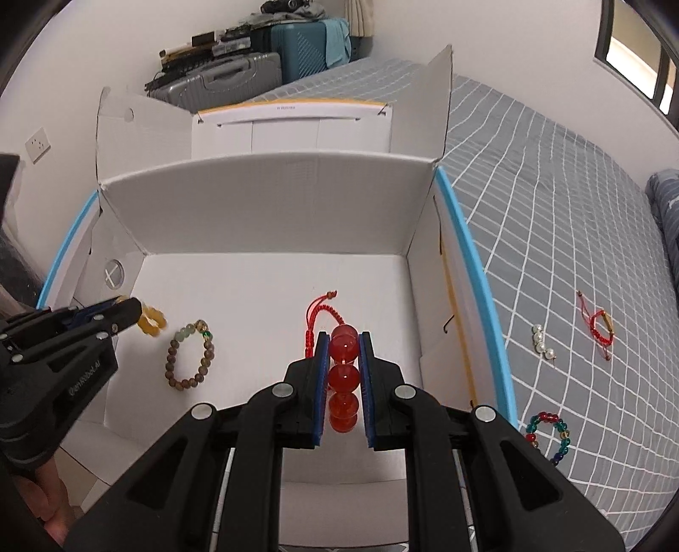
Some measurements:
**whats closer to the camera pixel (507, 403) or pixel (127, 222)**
pixel (507, 403)

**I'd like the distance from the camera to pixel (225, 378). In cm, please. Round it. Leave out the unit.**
20

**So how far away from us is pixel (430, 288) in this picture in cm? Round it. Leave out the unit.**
21

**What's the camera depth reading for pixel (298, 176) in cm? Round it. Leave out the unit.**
20

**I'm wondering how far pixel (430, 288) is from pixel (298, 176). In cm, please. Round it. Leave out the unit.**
14

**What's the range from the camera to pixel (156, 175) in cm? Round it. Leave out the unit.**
18

